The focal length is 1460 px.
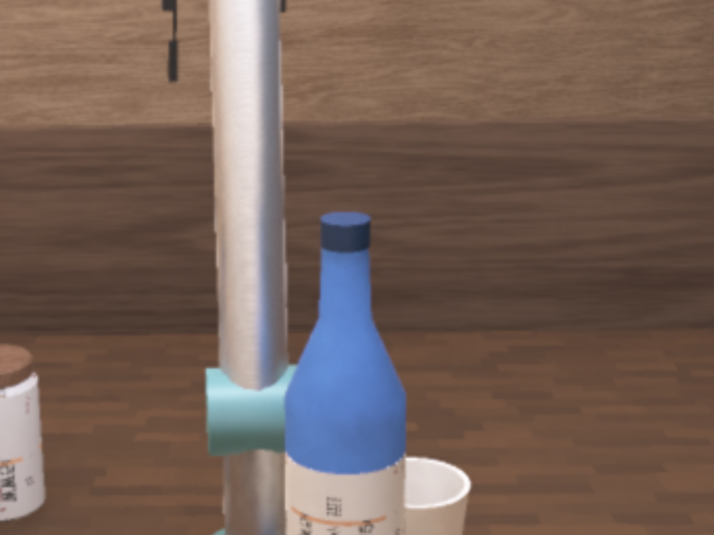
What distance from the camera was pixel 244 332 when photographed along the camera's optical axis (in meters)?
0.976

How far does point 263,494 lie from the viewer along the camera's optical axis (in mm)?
1003

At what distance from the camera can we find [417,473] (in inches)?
40.73

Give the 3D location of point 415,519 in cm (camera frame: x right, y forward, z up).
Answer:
(3.8, 96.8, -16.5)

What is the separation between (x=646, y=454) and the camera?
127.6 centimetres

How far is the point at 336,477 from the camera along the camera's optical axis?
0.891 meters

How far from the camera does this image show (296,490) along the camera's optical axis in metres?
0.910

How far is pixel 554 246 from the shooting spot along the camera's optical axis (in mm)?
1590

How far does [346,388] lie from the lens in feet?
2.890

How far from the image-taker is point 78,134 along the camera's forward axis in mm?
1525
